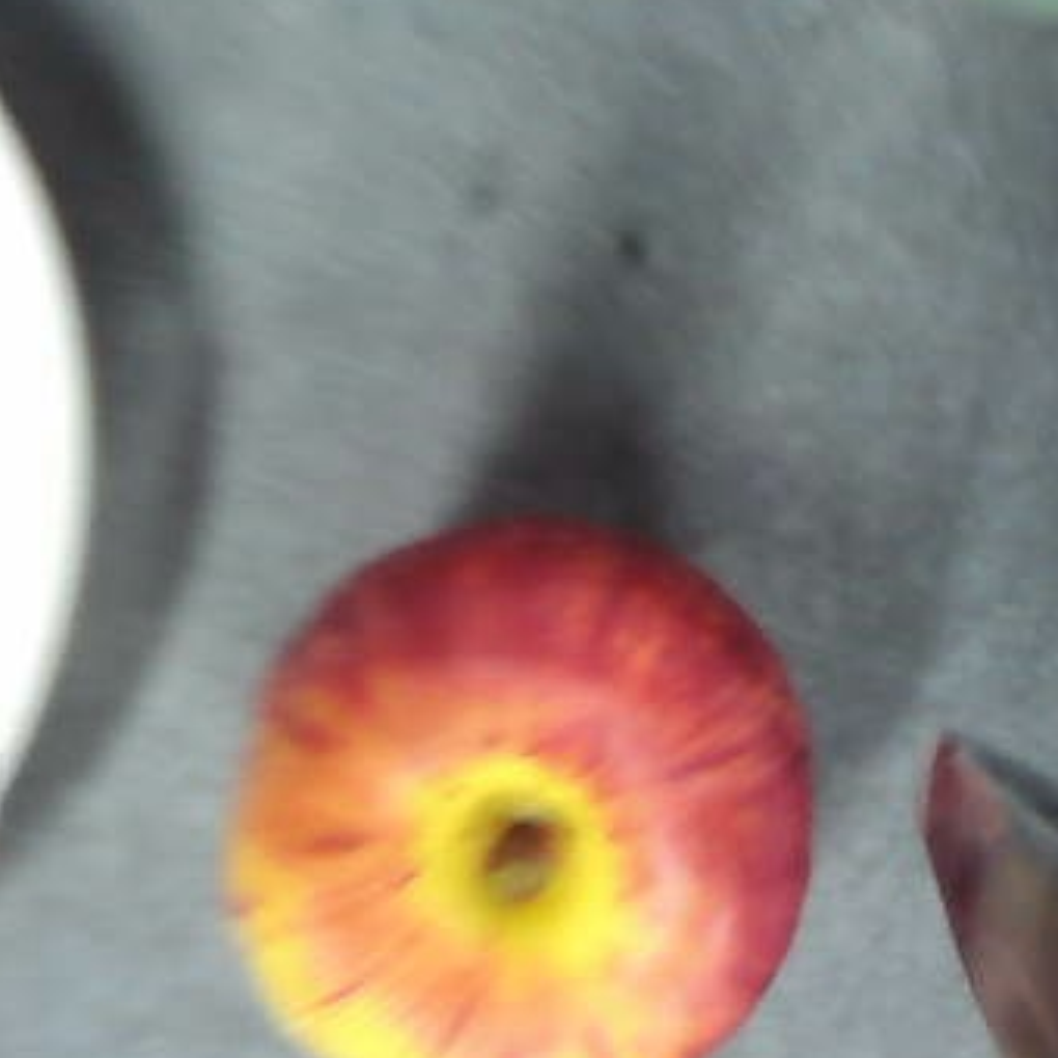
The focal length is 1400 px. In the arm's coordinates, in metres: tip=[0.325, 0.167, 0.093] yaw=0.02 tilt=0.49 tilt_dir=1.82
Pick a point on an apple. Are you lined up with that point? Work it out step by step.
Apple: at (518, 863)
Spot straight below the gripper: (479, 758)
Offset right in the image: about 0.004 m
Offset up in the image: about -0.012 m
Image right, in the arm's axes = (cos(yaw), sin(yaw)) = (cos(0.02), sin(0.02)) = (1.000, 0.020)
Image up, in the arm's axes = (-sin(yaw), cos(yaw)) = (-0.020, 1.000)
Move = offset right * image right + offset up * image up = 0.004 * (1.000, 0.020) + (-0.012) * (-0.020, 1.000) = (0.004, -0.012) m
Target = tip + move = (0.325, 0.167) + (0.004, -0.012) = (0.329, 0.155) m
Length of the move = sqrt(0.004^2 + (-0.012)^2) = 0.013 m
Lined up (within 0.02 m)? 0.013 < 0.02, so yes
